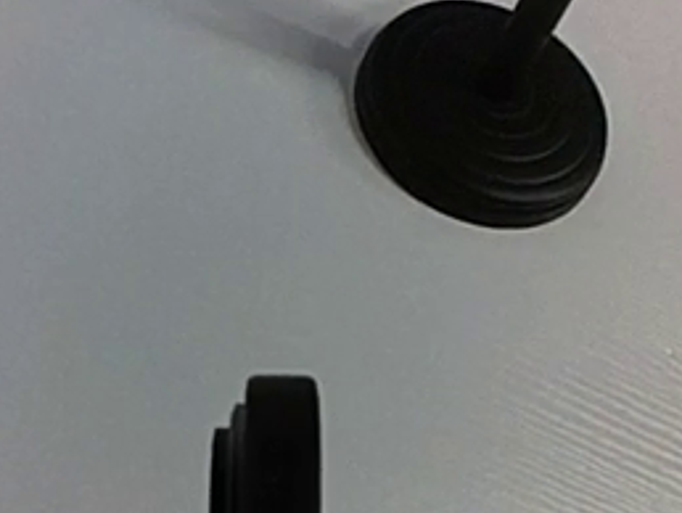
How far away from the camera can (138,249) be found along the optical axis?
32.6 centimetres

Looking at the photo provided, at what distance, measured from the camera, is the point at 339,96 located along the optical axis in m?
0.38

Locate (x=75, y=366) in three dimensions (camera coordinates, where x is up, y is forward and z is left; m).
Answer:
(-0.038, 0.301, 0.092)

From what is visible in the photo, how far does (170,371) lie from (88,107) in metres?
0.12

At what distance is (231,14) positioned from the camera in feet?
1.27

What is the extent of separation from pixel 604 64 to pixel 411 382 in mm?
198

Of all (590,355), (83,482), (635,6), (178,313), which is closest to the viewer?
(83,482)

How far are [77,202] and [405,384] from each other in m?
0.14

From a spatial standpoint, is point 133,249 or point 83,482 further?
point 133,249

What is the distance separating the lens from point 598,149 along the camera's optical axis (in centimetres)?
38.1

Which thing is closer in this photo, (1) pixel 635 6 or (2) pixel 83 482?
(2) pixel 83 482

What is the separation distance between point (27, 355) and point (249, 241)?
0.09m

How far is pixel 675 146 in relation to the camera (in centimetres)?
40.8

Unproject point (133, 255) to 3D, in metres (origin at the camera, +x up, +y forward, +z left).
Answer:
(0.000, 0.325, 0.076)

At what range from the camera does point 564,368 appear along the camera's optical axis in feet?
1.12

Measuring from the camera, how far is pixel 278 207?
1.138ft

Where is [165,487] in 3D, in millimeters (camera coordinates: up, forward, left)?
(-77, 289, 58)

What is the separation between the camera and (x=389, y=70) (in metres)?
0.37

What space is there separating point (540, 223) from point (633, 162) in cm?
6.7

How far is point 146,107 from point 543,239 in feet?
0.56

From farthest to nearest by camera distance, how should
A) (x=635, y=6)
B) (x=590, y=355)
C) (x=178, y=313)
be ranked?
(x=635, y=6) > (x=590, y=355) > (x=178, y=313)

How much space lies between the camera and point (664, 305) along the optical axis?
36.5 centimetres
